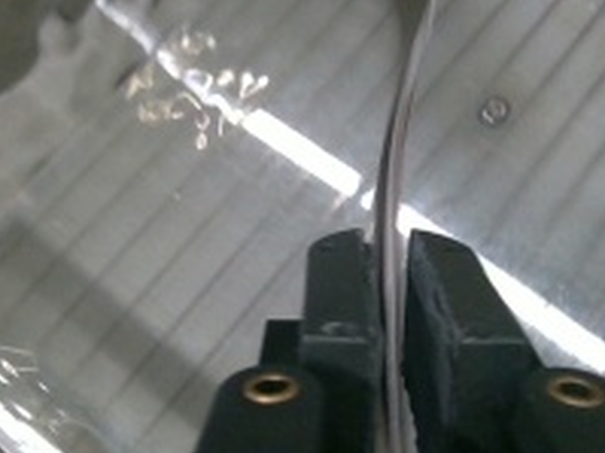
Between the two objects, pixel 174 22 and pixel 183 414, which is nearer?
pixel 183 414

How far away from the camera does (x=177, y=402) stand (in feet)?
0.474

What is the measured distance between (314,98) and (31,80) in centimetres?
6.3

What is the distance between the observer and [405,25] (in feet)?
0.539

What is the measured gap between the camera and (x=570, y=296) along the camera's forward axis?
0.480ft

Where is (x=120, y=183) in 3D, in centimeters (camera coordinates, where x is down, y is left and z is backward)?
(-1.0, 4.3, -15.7)

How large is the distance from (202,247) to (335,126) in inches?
1.68

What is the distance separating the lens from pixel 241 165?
15.7 cm

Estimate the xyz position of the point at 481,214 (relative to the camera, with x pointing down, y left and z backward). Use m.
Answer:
(-0.003, -0.041, -0.152)

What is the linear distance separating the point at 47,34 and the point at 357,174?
0.072 meters

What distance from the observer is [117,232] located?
0.507 ft

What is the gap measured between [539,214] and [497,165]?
0.015m

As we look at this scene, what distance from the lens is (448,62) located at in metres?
0.161

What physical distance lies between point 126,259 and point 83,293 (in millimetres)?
12

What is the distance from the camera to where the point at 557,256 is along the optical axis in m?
0.149

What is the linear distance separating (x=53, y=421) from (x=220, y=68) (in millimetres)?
90

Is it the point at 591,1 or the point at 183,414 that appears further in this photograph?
the point at 591,1

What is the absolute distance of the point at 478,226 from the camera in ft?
0.496

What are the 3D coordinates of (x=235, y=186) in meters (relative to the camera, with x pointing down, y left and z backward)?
(-0.009, 0.016, -0.155)

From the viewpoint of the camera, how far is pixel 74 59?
0.143 metres
